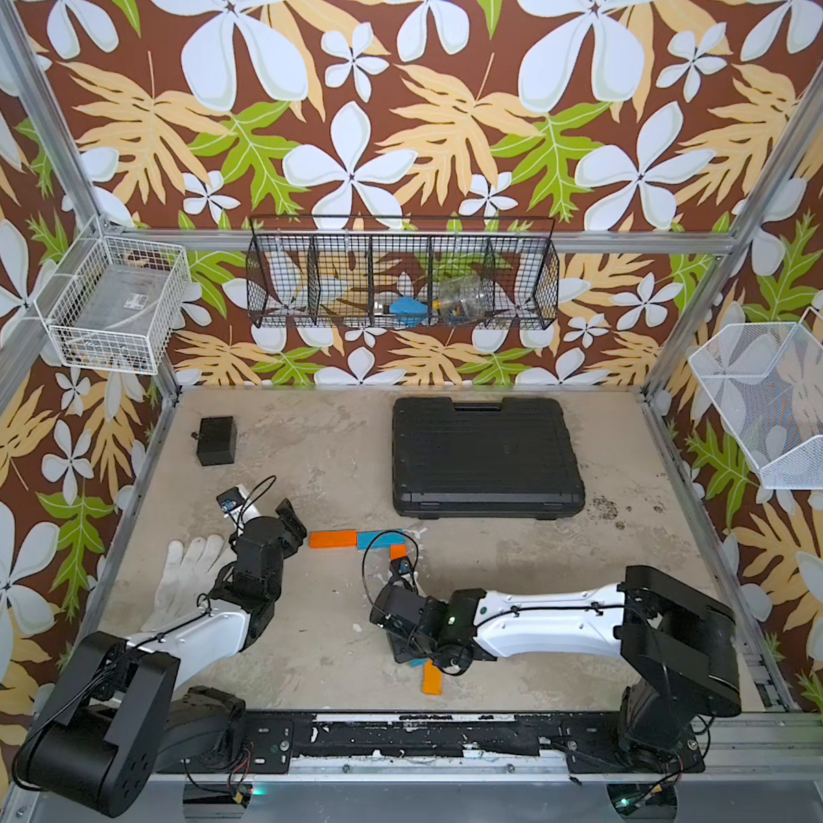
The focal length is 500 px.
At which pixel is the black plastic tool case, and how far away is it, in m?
(512, 457), 1.008 m
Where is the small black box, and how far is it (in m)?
(216, 437), 1.087 m
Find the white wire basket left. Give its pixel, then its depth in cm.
(110, 311), 86.1 cm
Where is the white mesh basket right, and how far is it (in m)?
(804, 411), 0.812 m
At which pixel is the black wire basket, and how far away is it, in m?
(313, 271), 0.978 m
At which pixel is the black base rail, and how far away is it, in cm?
(586, 745), 75.3 cm
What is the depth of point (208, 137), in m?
0.830
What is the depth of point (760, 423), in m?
0.901
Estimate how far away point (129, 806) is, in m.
0.433
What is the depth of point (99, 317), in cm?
85.5
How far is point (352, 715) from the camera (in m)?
0.788
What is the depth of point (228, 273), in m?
1.030
